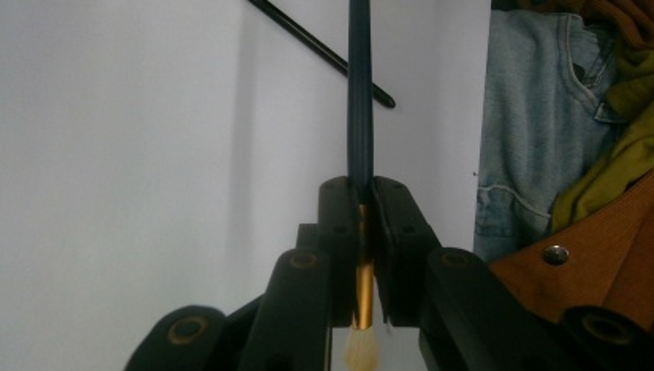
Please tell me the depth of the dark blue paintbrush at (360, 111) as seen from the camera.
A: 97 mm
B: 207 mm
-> A: 97 mm
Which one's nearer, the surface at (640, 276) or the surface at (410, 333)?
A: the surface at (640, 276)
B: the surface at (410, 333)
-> B: the surface at (410, 333)
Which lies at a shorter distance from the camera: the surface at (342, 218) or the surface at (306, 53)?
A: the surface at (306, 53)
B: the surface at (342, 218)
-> B: the surface at (342, 218)
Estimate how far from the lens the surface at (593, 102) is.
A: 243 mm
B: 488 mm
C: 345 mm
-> A: 243 mm
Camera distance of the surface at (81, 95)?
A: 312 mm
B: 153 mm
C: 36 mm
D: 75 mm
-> B: 153 mm
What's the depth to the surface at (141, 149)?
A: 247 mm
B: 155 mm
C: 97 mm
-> B: 155 mm
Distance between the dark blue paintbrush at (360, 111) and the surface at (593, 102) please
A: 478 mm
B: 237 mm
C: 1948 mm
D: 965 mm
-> B: 237 mm
